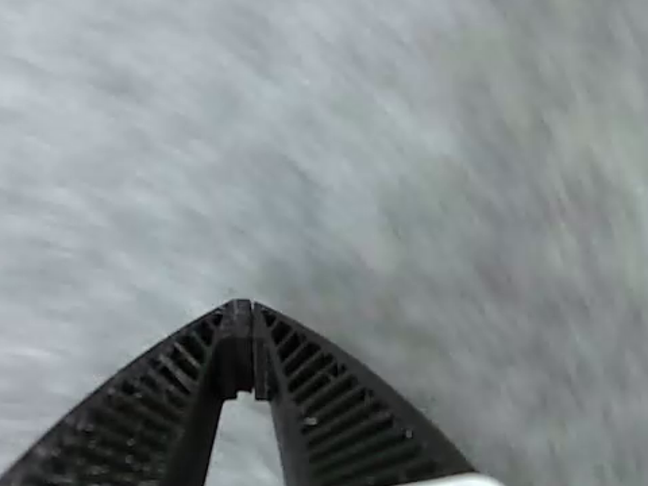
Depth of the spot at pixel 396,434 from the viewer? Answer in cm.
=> 9.3
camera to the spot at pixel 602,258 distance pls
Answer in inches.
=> 6.0
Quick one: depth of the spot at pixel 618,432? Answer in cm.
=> 15.0
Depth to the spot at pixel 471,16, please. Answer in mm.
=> 158
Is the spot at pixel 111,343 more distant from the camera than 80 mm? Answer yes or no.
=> Yes
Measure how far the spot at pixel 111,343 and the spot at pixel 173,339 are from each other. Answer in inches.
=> 1.7
